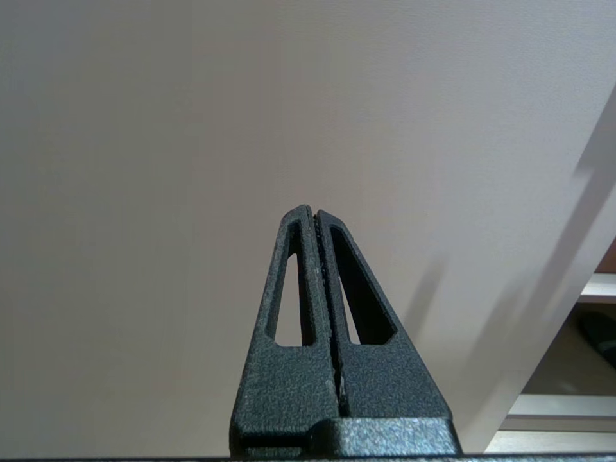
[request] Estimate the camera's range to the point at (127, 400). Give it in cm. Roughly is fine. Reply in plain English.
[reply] Its depth is about 62 cm.
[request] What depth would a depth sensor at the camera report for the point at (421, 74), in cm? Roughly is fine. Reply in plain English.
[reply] Around 40 cm.
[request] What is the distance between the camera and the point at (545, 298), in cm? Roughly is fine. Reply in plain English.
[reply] Somewhere near 59 cm.
